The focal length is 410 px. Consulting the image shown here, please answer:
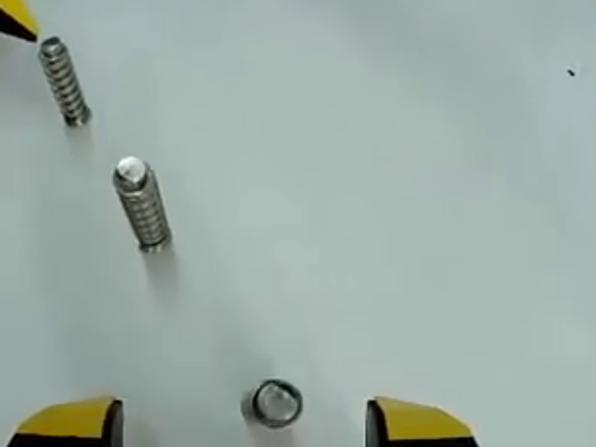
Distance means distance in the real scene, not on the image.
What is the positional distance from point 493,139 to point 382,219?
11.6 cm

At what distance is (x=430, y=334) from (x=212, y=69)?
0.199 m

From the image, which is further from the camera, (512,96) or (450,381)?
(512,96)

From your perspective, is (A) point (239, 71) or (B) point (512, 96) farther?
(B) point (512, 96)

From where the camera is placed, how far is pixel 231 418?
0.155 m

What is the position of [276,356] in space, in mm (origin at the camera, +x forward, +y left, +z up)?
(171, 8, -56)

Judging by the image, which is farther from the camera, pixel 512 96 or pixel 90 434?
pixel 512 96

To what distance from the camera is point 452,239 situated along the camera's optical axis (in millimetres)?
214

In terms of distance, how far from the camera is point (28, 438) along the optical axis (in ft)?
0.233

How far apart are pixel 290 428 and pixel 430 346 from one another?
0.247 ft

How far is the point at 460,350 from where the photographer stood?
0.606 feet

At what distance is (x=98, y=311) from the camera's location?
166 mm

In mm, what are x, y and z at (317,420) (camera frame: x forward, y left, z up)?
(160, -11, -82)

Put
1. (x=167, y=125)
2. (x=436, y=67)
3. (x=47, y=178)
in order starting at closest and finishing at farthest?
(x=47, y=178) < (x=167, y=125) < (x=436, y=67)

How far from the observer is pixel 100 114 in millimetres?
217

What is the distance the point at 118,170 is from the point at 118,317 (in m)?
0.068

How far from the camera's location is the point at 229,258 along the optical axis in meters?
0.188

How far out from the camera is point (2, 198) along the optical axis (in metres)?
0.182

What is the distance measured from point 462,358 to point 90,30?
0.318 m

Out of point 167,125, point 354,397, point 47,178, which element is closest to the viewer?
point 354,397

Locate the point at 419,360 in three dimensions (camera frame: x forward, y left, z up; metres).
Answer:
(0.180, -0.058, -0.062)

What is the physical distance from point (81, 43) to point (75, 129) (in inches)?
3.40

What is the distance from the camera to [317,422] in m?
0.160
